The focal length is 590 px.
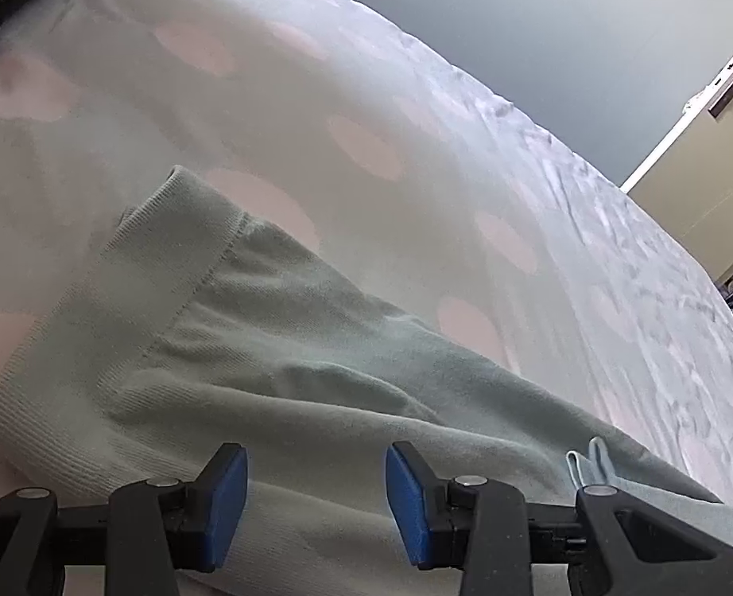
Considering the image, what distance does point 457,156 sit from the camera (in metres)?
0.596

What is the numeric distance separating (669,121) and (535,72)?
1.825 ft

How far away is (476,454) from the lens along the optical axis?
0.244m

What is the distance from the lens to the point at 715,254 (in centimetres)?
221.7

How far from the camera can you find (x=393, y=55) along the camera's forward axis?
0.796 meters

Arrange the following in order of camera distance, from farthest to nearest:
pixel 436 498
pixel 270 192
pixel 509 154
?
pixel 509 154, pixel 270 192, pixel 436 498

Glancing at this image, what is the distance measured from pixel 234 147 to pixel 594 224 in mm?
619

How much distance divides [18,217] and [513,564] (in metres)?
0.220

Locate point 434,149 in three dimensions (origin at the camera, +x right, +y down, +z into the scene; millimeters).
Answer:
(68, -146, 568)

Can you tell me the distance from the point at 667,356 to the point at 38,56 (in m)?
0.650

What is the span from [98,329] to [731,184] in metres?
2.415

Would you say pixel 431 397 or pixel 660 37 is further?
pixel 660 37

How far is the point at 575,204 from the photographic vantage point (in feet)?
2.725

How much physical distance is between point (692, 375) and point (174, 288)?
24.81 inches

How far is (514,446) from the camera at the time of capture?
0.261m

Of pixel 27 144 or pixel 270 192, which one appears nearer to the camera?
pixel 27 144

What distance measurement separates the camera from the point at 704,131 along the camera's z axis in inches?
72.58

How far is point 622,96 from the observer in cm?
187.1

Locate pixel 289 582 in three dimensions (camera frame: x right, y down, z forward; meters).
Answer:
(-0.022, 0.084, 0.160)

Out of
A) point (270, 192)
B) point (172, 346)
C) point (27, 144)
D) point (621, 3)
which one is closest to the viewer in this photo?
point (172, 346)

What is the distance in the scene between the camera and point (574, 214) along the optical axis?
77.3cm

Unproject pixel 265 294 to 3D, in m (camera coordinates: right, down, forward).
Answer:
(-0.040, -0.001, 0.232)

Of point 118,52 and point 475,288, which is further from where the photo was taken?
point 475,288
